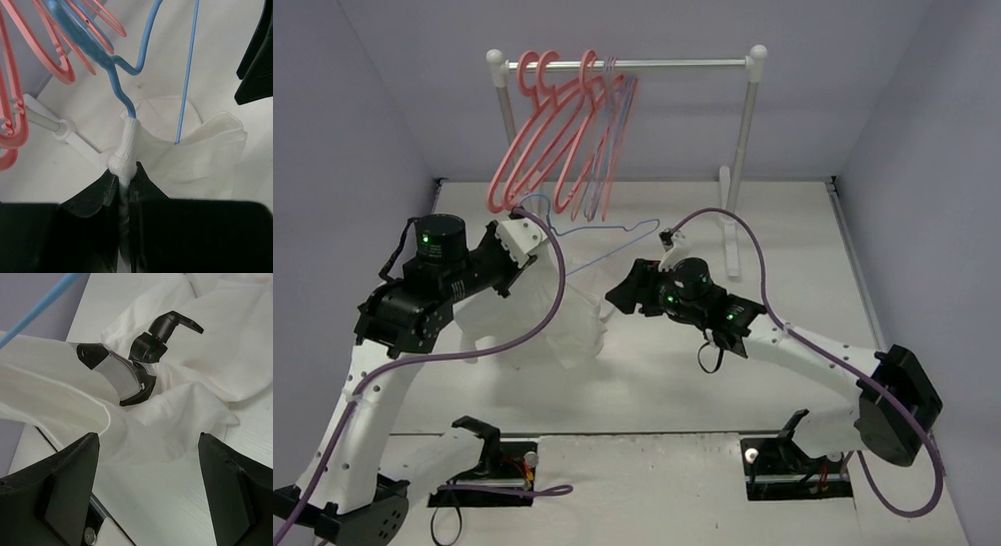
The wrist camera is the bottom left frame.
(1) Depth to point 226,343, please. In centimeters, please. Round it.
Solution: Looks like 31 centimeters.
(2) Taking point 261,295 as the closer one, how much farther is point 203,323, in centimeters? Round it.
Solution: 5 centimeters behind.
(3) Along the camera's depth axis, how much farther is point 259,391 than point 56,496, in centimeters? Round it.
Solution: 19 centimeters more distance.
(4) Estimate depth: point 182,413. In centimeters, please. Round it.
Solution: Close to 28 centimeters.
